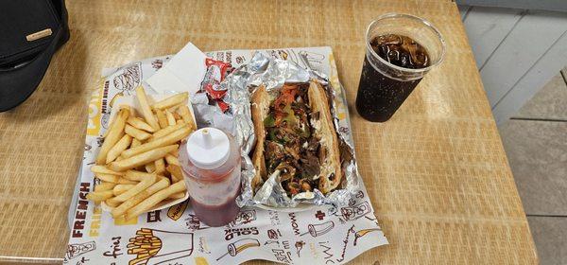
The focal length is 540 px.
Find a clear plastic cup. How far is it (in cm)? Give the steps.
Position in the image: (391, 76)
Edge pixels: (366, 118), (420, 18)
Apparent size = sqrt((420 - 366)**2 + (118 - 18)**2) = 114 px
Physical size ~ 15.5 cm
Depth = focal length * physical size / apparent size = 540 * 15.5 / 114 = 73.4 cm
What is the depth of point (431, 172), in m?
0.756
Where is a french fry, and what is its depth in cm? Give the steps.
Position in the image: (141, 158)
Edge pixels: (110, 167), (178, 146)
Apparent size = sqrt((178 - 110)**2 + (167 - 146)**2) = 71 px
Physical size ~ 8.8 cm
Depth = focal length * physical size / apparent size = 540 * 8.8 / 71 = 66.9 cm
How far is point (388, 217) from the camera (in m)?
0.716
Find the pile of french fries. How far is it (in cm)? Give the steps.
Position in the image: (143, 156)
Edge pixels: (113, 217), (177, 94)
Apparent size = sqrt((177 - 113)**2 + (217 - 94)**2) = 139 px
Physical size ~ 17.4 cm
Depth = focal length * physical size / apparent size = 540 * 17.4 / 139 = 67.6 cm
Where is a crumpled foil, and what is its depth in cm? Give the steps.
Position in the image: (247, 134)
Edge pixels: (233, 72), (324, 203)
Apparent size = sqrt((324 - 233)**2 + (203 - 72)**2) = 160 px
Physical size ~ 22.2 cm
Depth = focal length * physical size / apparent size = 540 * 22.2 / 160 = 74.9 cm
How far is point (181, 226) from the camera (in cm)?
67.8
